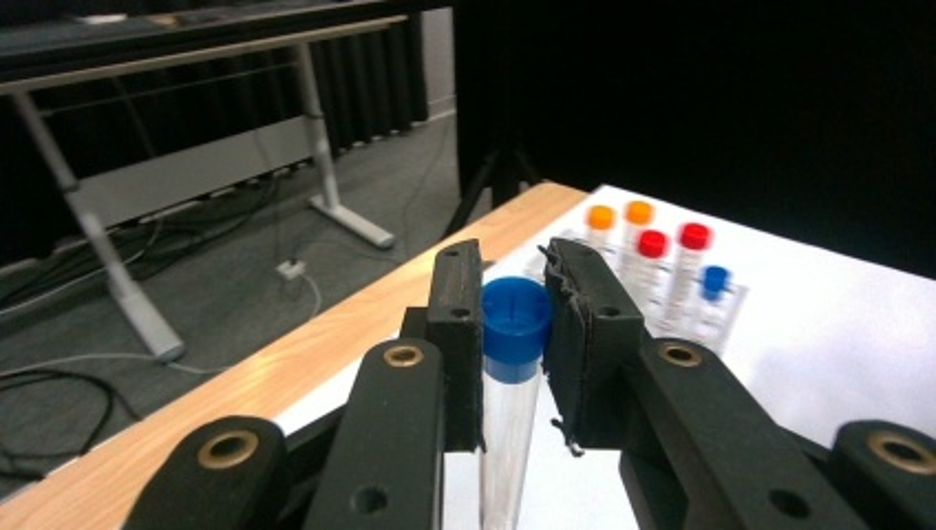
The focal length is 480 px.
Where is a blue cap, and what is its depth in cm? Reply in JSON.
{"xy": [515, 299], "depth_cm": 9.3}
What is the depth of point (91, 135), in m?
1.577
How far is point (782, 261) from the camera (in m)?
0.510
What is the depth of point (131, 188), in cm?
141.1
